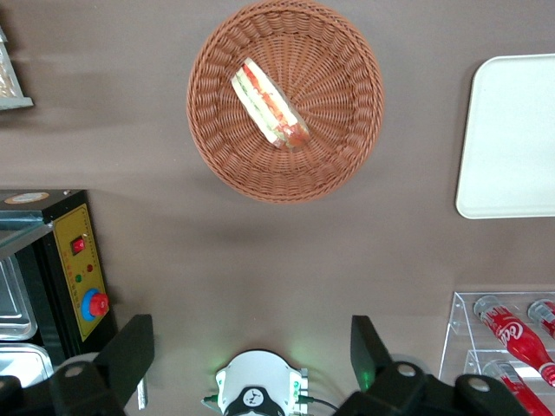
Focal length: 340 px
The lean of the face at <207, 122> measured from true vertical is 32 degrees.
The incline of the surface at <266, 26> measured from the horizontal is 62 degrees.
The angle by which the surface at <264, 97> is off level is 44 degrees.
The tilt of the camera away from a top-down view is 19 degrees.
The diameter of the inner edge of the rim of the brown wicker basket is 27 cm.
